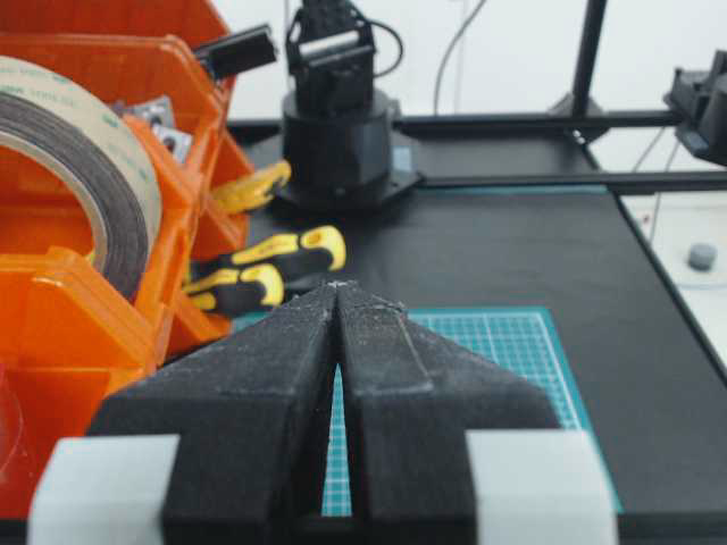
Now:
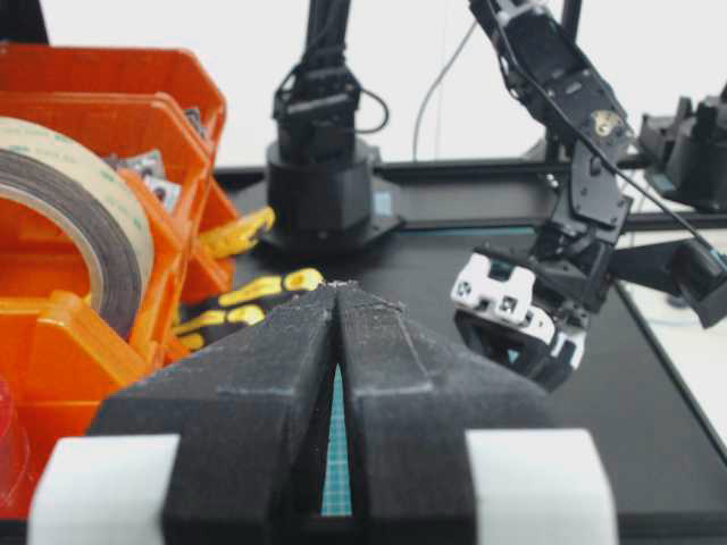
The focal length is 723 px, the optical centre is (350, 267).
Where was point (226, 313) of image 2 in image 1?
[239, 272]
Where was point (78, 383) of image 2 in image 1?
[79, 347]
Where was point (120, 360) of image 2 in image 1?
[125, 323]
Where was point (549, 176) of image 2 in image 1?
[575, 132]
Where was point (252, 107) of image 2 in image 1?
hidden
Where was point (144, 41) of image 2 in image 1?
out of view
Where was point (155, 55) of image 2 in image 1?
out of view
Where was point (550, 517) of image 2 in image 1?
on the gripper
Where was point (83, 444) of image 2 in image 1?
on the gripper
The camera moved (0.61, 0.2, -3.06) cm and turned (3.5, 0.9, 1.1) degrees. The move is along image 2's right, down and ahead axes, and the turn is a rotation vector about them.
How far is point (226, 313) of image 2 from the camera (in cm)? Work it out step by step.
Match in image 1: (239, 272)
Lens distortion: small
With the camera's turn undone = (239, 272) rotated by (-3.5, -0.9, -1.1) degrees = (228, 319)
Shift in y = 319 − 313 = 6 px, too small to triangulate
Depth ≈ 54.3 cm
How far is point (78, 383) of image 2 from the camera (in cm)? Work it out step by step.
Match in image 1: (79, 347)
Lens distortion: small
With the camera's turn undone = (79, 347) rotated by (-3.5, -0.9, -1.1) degrees = (66, 398)
Shift in y = 398 − 383 = 15 px
Pixels from centre = 398 − 267 = 131 px
Depth = (focal length × move down − pixels from centre × move ahead) / shift = (723 × 0.2 − 131 × (-3.06)) / 15 = (144.6 − (-400.86)) / 15 = 545.46 / 15 = 36.4 cm
